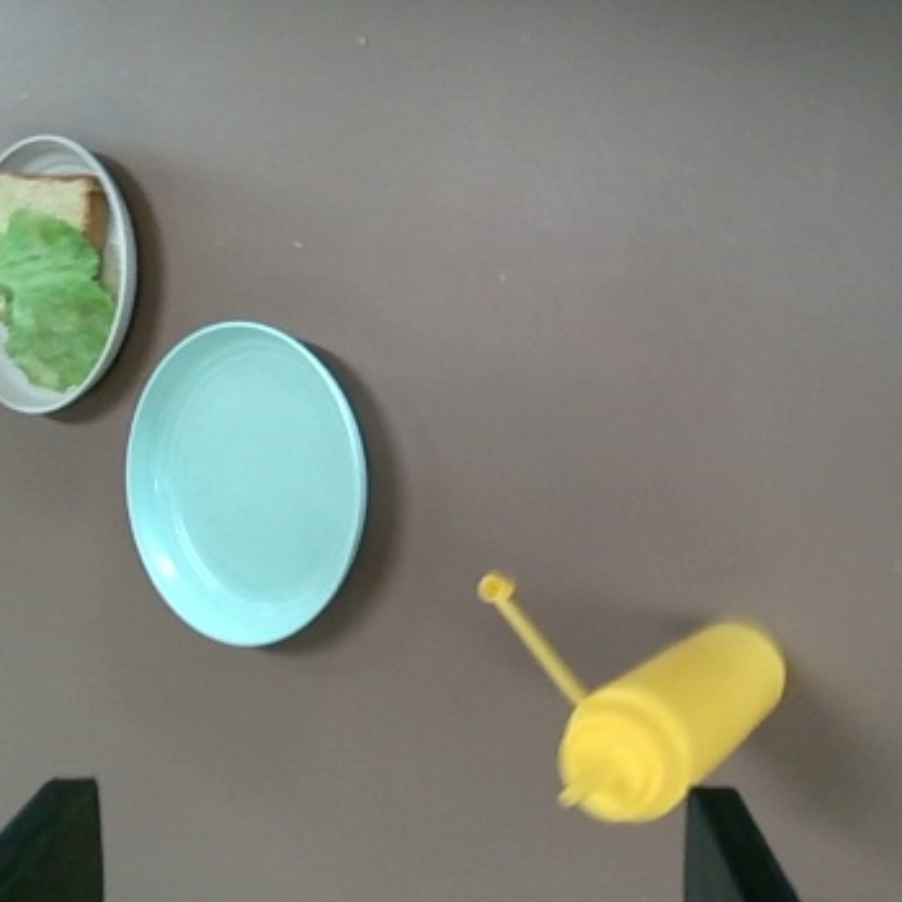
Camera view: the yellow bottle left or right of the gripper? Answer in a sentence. Relative to the gripper, the yellow bottle is on the right.
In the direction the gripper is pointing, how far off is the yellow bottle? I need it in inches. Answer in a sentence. Only counting the approach direction, the yellow bottle is forward of the fingertip plane by 6.5 in.
